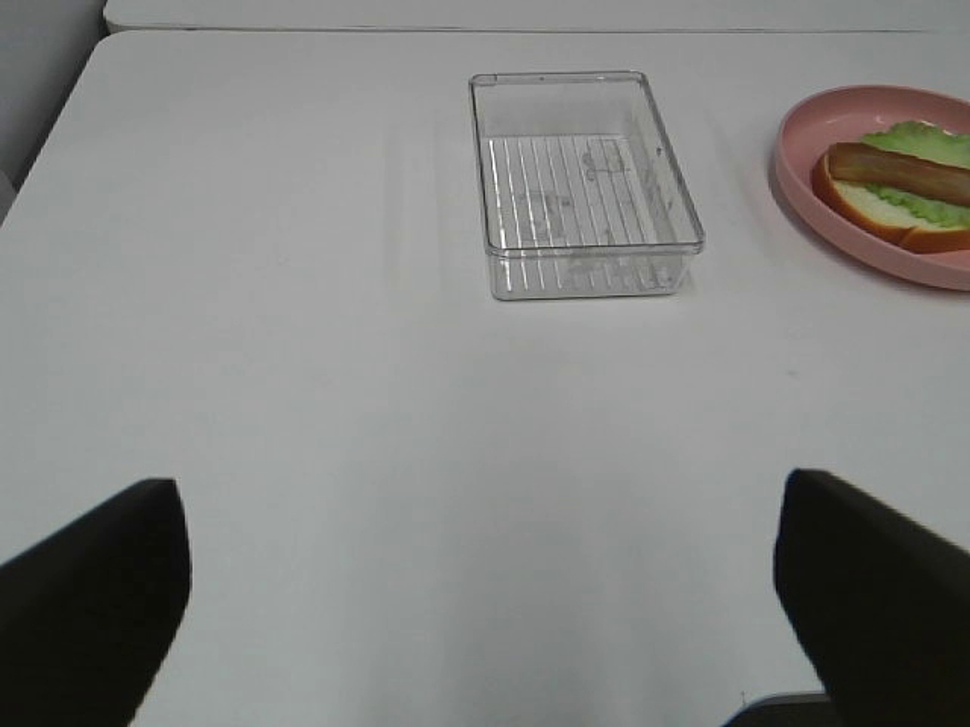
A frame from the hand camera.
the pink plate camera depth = 596 millimeters
